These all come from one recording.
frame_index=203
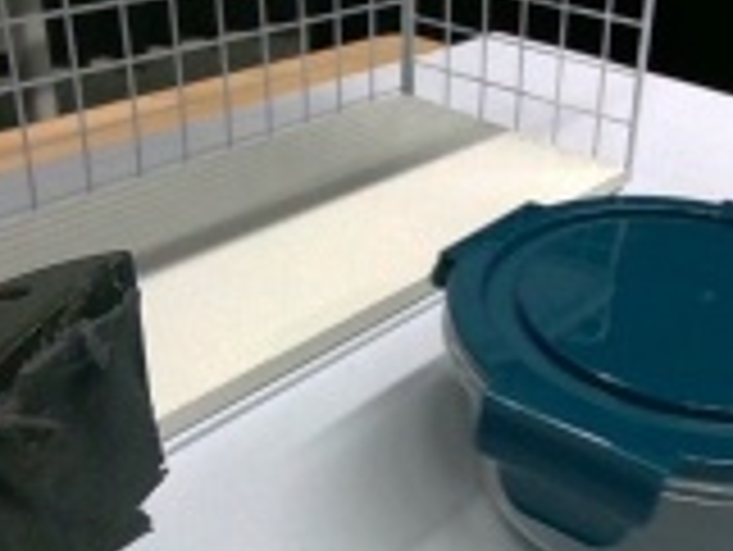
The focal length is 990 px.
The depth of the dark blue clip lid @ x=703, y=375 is 25.3 cm.
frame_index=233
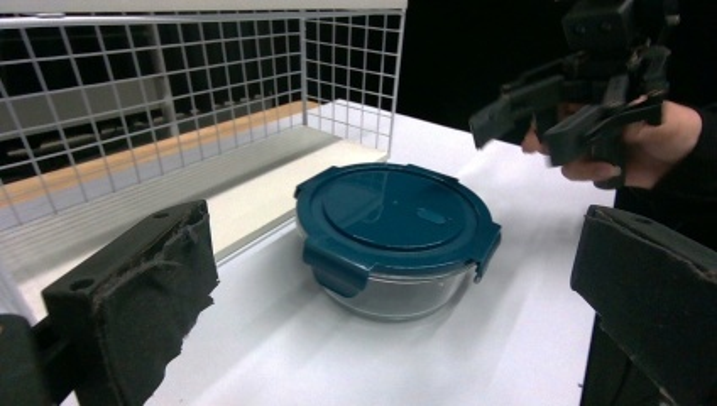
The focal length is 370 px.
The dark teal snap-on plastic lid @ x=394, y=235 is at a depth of 24.4 cm.
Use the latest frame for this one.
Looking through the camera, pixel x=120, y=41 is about 41.2 cm away.
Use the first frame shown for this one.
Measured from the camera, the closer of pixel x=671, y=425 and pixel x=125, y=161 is pixel x=671, y=425.
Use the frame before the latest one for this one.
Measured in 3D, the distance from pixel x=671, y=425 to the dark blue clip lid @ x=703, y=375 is 2.2 cm.
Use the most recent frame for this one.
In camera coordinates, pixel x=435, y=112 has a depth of 79.0 cm.
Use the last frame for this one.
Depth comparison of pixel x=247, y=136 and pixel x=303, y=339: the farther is pixel x=247, y=136.
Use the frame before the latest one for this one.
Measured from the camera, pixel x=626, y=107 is 62.8 cm away.
